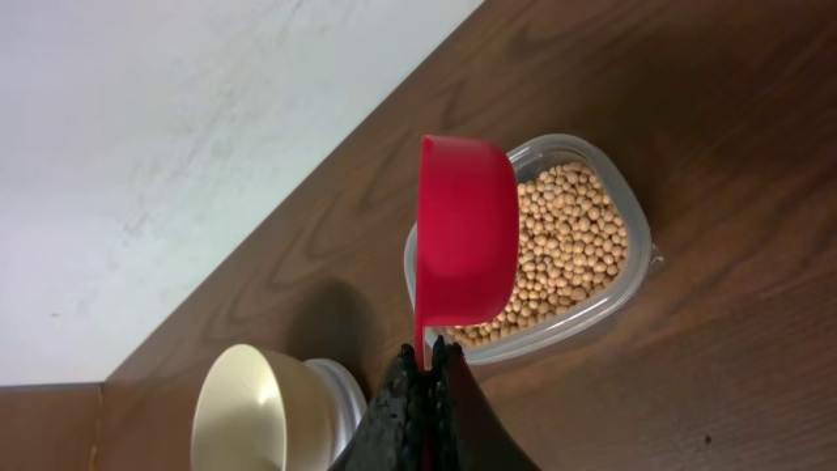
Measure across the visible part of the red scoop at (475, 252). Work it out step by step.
Real span ≈ 2.3 cm
Edges: (416, 250), (517, 255)
Apparent span = √((517 - 416)² + (255 - 250)²) = 101 px
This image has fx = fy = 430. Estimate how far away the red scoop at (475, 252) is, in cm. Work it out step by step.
Distance = focal length · real span / apparent span = 430 · 2.3 / 101 = 9.8 cm
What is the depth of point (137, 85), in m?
0.40
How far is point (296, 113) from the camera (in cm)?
47.8
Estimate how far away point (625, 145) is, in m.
0.30
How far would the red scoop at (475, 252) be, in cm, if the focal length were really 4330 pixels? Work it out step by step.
Distance = focal length · real span / apparent span = 4330 · 2.3 / 101 = 98.6 cm
